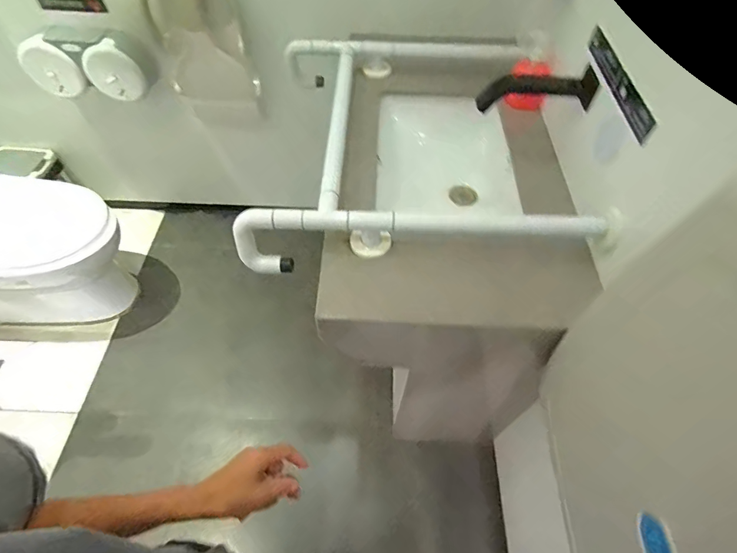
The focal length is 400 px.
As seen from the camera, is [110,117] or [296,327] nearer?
[296,327]

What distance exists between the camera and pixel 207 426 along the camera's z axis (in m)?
1.398

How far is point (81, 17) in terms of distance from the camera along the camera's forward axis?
48.22 inches

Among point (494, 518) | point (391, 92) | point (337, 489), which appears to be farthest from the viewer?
point (337, 489)

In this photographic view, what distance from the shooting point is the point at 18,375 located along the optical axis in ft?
5.049

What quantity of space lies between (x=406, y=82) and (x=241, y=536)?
4.769 ft

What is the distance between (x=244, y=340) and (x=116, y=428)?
1.632 ft

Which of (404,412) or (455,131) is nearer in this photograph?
(455,131)

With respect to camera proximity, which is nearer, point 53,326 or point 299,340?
point 299,340

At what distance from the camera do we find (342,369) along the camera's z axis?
4.712 ft

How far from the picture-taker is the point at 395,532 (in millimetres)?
1290

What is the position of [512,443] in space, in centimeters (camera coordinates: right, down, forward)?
(43.0, 50.1, 120.3)

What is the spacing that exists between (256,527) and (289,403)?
398 mm

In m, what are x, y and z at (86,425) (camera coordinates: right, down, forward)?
(-0.943, 0.497, 1.346)

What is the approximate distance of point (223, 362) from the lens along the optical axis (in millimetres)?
1467

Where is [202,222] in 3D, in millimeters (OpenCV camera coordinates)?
(-798, -261, 1931)

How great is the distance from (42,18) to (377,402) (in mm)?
1681

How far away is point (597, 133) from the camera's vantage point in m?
0.868

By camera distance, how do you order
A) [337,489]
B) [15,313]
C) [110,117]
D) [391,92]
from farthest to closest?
[110,117], [15,313], [337,489], [391,92]

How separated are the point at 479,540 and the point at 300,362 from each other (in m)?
0.788

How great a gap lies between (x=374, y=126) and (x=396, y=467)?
1.086 m

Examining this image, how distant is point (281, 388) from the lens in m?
1.443

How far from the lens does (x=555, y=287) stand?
90.1 centimetres
